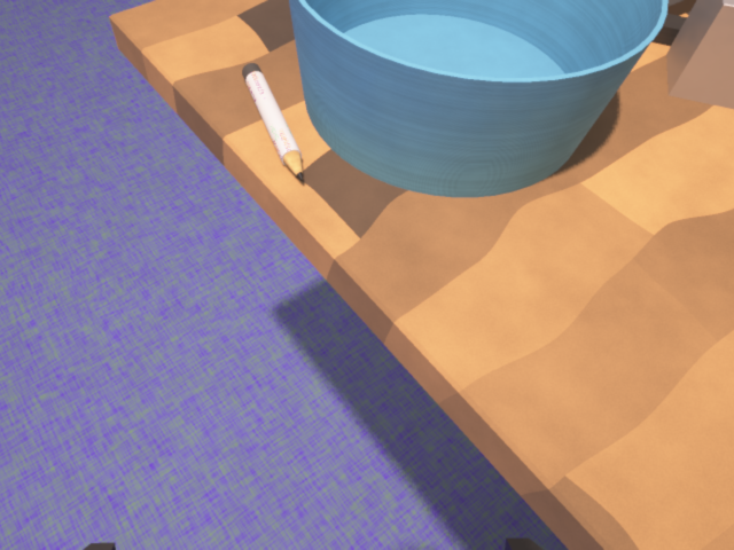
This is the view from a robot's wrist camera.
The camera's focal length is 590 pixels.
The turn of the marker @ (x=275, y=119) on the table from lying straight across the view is 68 deg.
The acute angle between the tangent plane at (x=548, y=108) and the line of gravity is 7 deg.
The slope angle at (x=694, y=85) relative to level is 90 deg.
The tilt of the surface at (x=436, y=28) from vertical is 90 deg.
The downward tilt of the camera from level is 54 deg.
